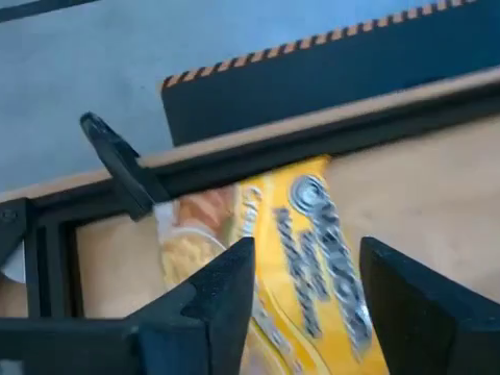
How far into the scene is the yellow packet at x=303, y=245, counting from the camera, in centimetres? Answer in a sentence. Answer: The yellow packet at x=303, y=245 sits 18.6 centimetres from the camera.
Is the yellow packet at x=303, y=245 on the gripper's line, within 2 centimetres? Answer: no
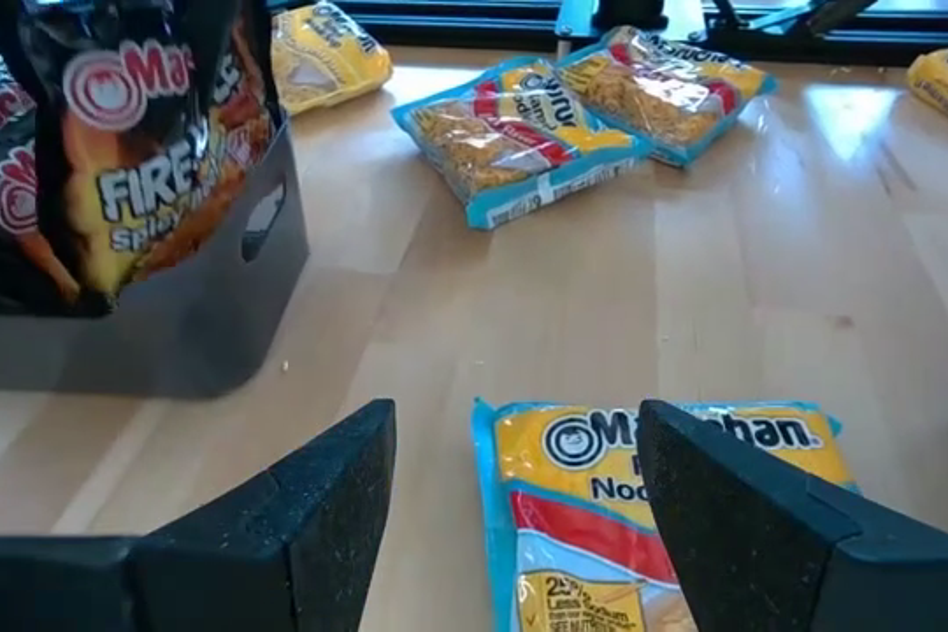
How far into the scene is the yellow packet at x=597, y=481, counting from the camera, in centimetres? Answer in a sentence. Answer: The yellow packet at x=597, y=481 sits 20.2 centimetres from the camera.
